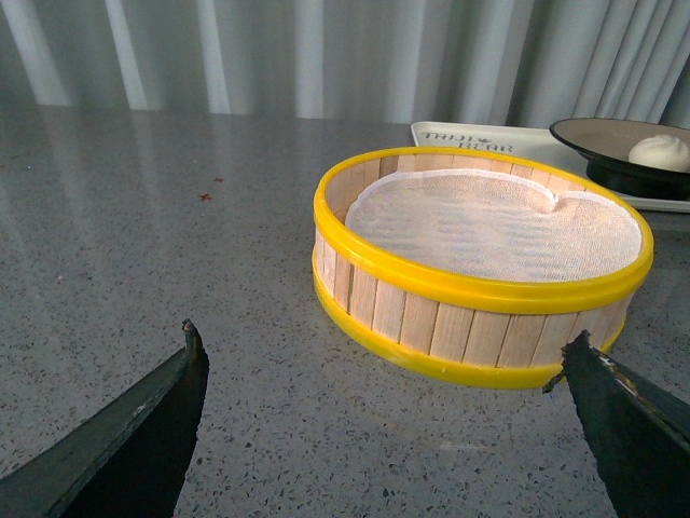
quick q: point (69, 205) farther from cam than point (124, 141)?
no
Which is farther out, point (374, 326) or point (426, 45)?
point (426, 45)
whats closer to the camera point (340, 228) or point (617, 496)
point (617, 496)
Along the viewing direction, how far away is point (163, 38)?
roughly 671 mm
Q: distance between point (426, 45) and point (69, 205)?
roughly 532 mm
